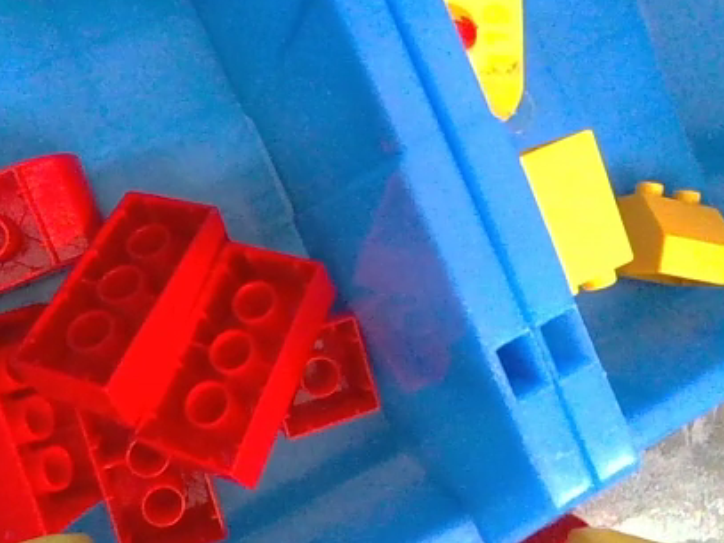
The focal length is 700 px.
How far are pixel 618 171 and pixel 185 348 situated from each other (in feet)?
0.574

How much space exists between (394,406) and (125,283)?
93mm

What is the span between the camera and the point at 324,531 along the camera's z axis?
21.8cm

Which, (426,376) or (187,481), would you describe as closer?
(426,376)

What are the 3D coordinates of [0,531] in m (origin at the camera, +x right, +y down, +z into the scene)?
(-0.101, 0.073, 0.185)

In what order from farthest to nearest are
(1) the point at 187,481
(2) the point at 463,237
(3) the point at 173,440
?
1. (1) the point at 187,481
2. (3) the point at 173,440
3. (2) the point at 463,237

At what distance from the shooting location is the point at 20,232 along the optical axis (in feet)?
0.644

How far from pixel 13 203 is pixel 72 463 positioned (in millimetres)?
78

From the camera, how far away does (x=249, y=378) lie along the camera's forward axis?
0.189 metres

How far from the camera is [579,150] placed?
0.637 feet

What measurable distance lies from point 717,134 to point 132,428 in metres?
0.230

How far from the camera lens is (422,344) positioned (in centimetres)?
17.1

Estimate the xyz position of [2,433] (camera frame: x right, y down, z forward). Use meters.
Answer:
(-0.098, 0.044, 0.181)

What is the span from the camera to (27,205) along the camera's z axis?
196mm

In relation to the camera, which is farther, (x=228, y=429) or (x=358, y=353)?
(x=358, y=353)

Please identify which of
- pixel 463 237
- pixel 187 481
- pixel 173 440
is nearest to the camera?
pixel 463 237

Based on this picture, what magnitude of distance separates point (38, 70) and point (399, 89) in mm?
140

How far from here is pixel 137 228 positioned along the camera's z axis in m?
0.205

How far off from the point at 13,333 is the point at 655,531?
0.813 ft

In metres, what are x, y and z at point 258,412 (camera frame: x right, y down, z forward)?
(-0.027, 0.037, 0.181)

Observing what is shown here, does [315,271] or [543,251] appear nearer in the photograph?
[543,251]

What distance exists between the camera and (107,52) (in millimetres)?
222

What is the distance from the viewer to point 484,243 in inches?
5.41
